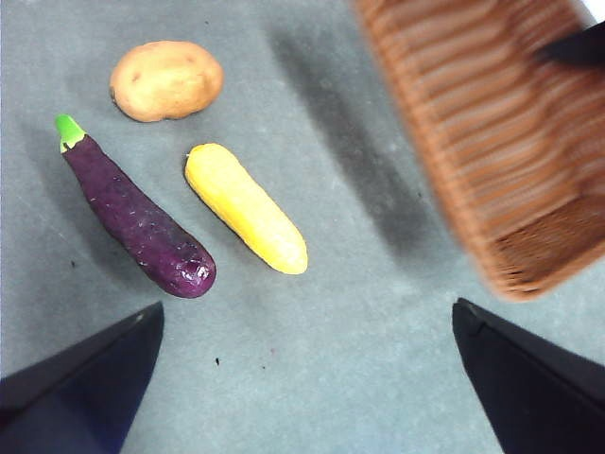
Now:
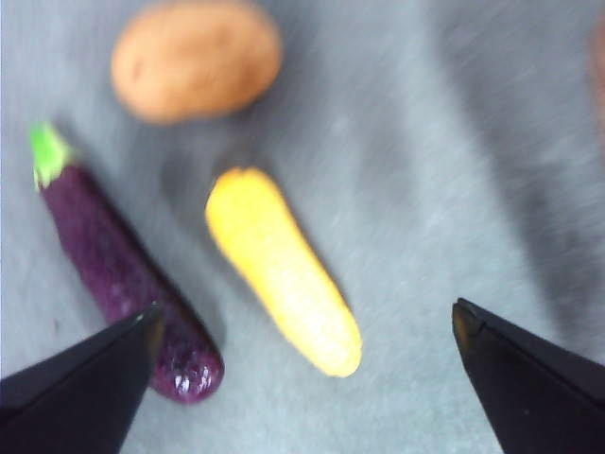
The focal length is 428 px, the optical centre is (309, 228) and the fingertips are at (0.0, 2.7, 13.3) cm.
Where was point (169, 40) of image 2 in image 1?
[158, 58]
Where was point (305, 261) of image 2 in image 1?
[261, 194]
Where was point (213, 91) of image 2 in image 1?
[185, 91]
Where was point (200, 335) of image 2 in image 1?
[196, 243]
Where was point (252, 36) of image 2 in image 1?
[208, 61]
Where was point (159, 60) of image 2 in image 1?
[151, 69]
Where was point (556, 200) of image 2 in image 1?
[403, 171]
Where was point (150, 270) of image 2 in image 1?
[153, 205]
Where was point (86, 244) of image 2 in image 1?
[105, 188]
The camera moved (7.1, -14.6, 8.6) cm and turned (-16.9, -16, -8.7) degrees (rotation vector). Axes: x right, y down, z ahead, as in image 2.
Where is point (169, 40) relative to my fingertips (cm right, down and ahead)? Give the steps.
Match in image 1: (158, 58)
Lens distortion: small
Corrected for the turn = (158, 58) rotated by (16.9, 16, 8.7) degrees = (309, -114)
Shift in y = -114 - 40 = -154 px
Pixels from centre = -114 - 228 = -342 px
Depth = (focal length * move down - pixels from centre * move ahead) / shift = (428 * (-14.6) - (-342) * 8.6) / (-154) = (-6248.8 - (-2941.2)) / (-154) = -3307.6 / (-154) = 21.5 cm
Right of the camera = (x - centre x) * depth / focal length = (169 - 309) * 21.5 / 428 = -7.0 cm
Down from the camera = (y - centre y) * depth / focal length = (40 - 228) * 21.5 / 428 = -9.4 cm
Offset = (right, down, depth) - fingertips = (-7.0, -9.4, 21.5) - (0.0, 2.7, 13.3) = (-7.0, -12.1, 8.2) cm
Would the fingertips close on that exact spot? no
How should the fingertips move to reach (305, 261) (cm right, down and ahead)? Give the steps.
Match in image 1: (261, 194)
Lens distortion: small
Corrected for the turn = (261, 194) rotated by (16.9, 16, 8.7) degrees = (399, 60)
Shift in y = 60 - 261 = -201 px
Pixels from centre = 60 - 228 = -168 px
Depth = (focal length * move down - pixels from centre * move ahead) / shift = (428 * (-14.6) - (-168) * 8.6) / (-201) = (-6248.8 - (-1444.8)) / (-201) = -4804 / (-201) = 23.9 cm
Right of the camera = (x - centre x) * depth / focal length = (305 - 309) * 23.9 / 428 = -0.2 cm
Down from the camera = (y - centre y) * depth / focal length = (261 - 228) * 23.9 / 428 = 1.8 cm
Offset = (right, down, depth) - fingertips = (-0.2, 1.8, 23.9) - (0.0, 2.7, 13.3) = (-0.2, -0.9, 10.6) cm
Would the fingertips close on that exact spot? no
